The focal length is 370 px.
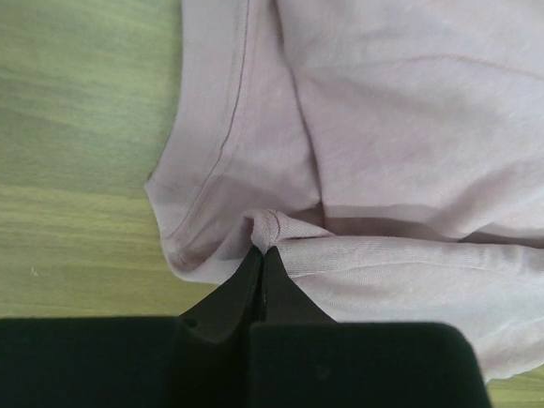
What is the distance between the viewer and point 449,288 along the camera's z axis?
7.94 inches

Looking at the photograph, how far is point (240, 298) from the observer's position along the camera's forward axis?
0.088m

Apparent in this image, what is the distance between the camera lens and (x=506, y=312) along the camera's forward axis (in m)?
0.227

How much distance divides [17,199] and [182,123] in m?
0.081

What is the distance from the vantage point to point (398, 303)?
0.200m

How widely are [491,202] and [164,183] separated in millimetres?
160

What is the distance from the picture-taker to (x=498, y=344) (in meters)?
0.250

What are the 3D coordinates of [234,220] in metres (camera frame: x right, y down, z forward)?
(-0.017, 0.008, 0.173)

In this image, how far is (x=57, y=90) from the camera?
13.8cm

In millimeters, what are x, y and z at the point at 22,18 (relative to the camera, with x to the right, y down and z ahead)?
(-84, -63, 125)

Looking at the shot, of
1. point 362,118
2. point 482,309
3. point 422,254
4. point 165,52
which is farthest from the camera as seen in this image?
point 482,309

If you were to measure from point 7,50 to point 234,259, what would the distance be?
0.116m

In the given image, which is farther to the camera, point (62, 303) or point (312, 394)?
point (62, 303)

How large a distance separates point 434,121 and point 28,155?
0.564 ft

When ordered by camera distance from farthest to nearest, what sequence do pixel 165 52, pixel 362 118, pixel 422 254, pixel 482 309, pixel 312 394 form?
pixel 482 309 → pixel 422 254 → pixel 362 118 → pixel 165 52 → pixel 312 394

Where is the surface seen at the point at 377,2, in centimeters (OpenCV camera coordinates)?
(3.8, -7.2, 13.0)

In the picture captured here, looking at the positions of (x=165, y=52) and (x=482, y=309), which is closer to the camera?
(x=165, y=52)

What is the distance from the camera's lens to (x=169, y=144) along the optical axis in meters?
0.154

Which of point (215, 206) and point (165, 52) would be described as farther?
point (215, 206)

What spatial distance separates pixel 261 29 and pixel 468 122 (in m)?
0.100

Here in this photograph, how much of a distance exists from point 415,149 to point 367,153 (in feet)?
0.075

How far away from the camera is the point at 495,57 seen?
14.9 centimetres

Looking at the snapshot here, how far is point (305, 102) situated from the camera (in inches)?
5.93
